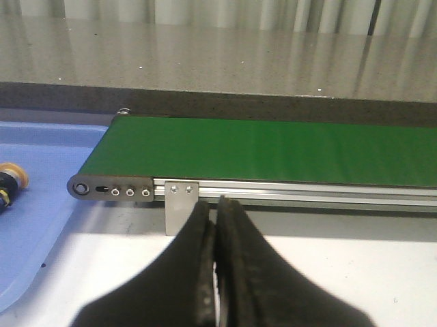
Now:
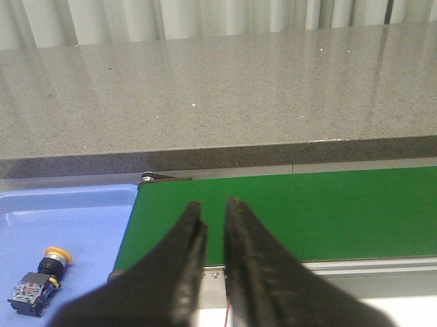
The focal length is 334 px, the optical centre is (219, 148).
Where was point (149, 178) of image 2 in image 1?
[125, 113]
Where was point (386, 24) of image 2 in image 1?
[370, 35]
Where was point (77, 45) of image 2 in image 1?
[64, 17]
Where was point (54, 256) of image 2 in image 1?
[9, 172]
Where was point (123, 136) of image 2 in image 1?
[102, 76]
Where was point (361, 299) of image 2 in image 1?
[338, 239]
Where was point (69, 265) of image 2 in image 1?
[25, 188]
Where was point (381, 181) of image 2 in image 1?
[364, 132]
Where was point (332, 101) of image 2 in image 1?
[319, 73]
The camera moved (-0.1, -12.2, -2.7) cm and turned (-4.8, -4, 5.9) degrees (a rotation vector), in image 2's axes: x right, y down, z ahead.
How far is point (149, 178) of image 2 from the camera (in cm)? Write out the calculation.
Match in image 1: (125, 113)
Lens distortion: small
Corrected for the turn = (125, 113) rotated by (4.8, 4, -5.9) degrees = (144, 94)
Shift in y = 94 - 178 = -84 px
Pixels from centre = 94 - 148 = -54 px
Depth = (focal length · move down - pixels from centre · move ahead) / shift = (334 · (-12.2) - (-54) · (-2.7)) / (-84) = (-4074.8 - 145.8) / (-84) = -4220.6 / (-84) = 50.2 cm
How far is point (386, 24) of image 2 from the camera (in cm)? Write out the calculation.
Match in image 1: (370, 35)
Lens distortion: small
Corrected for the turn = (370, 35) rotated by (4.8, 4, -5.9) degrees = (390, -19)
Shift in y = -19 - 24 = -43 px
Pixels from centre = -19 - 148 = -167 px
Depth = (focal length · move down - pixels from centre · move ahead) / shift = (334 · (-12.2) - (-167) · (-2.7)) / (-43) = (-4074.8 - 450.9) / (-43) = -4525.7 / (-43) = 105.2 cm
